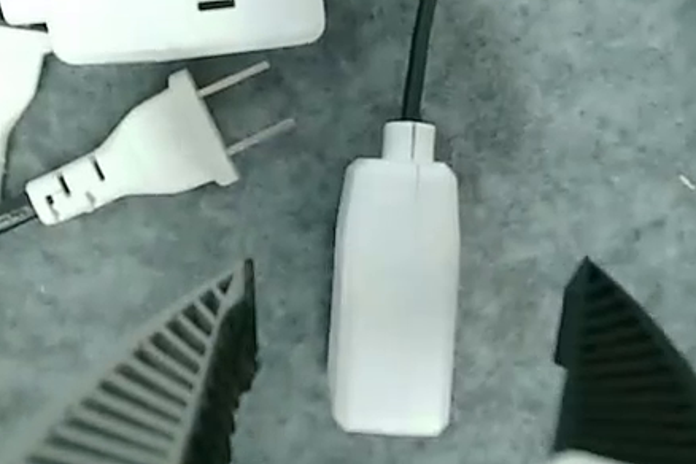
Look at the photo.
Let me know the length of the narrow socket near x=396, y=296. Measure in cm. roughly 6 cm
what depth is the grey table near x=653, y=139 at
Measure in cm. roughly 17 cm
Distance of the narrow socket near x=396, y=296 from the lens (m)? roughly 0.13 m
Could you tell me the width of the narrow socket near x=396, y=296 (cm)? roughly 2 cm
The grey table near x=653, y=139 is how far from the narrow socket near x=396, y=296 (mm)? roughly 76 mm
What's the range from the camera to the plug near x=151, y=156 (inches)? roughly 5 in
